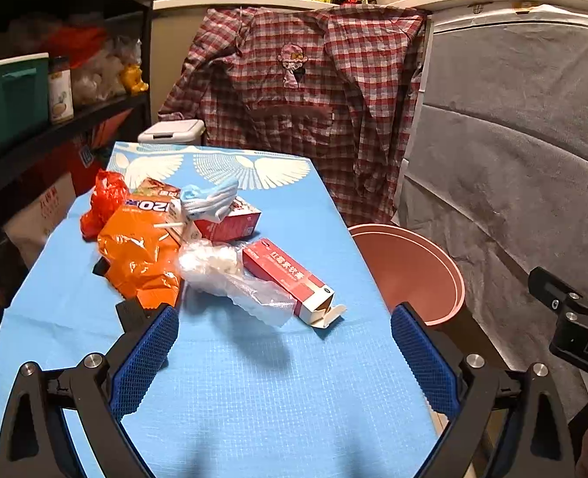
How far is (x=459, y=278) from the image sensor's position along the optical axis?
0.401m

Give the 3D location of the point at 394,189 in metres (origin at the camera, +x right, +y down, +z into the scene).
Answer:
(0.277, -0.134, 0.692)

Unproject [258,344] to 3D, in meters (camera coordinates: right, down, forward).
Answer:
(-0.032, 0.097, 0.231)

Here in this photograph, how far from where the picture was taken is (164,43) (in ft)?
2.225

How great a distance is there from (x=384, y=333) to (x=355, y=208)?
2.153ft

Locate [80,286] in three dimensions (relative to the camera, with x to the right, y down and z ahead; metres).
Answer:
(-0.253, 0.059, 0.242)

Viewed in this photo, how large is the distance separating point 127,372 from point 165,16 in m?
1.066

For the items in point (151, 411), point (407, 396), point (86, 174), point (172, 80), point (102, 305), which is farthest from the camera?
point (172, 80)

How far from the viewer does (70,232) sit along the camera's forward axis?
30.5 cm

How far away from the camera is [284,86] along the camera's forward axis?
30.01 inches

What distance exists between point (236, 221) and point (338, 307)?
162mm

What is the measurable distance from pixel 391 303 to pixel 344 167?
1.499 feet

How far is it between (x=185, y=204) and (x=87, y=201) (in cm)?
29.2

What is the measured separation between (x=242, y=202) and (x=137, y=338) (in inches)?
11.25

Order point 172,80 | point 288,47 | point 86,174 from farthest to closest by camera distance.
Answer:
point 172,80, point 288,47, point 86,174

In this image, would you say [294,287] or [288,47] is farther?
[288,47]

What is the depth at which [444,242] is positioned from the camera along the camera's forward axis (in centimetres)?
49.3

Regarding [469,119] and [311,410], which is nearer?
[311,410]

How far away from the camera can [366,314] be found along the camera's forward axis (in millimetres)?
266

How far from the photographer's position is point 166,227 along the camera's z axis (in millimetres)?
268

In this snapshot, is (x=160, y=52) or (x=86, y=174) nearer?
(x=86, y=174)

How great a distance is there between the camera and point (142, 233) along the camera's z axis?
271 mm

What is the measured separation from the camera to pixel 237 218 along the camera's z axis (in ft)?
1.056
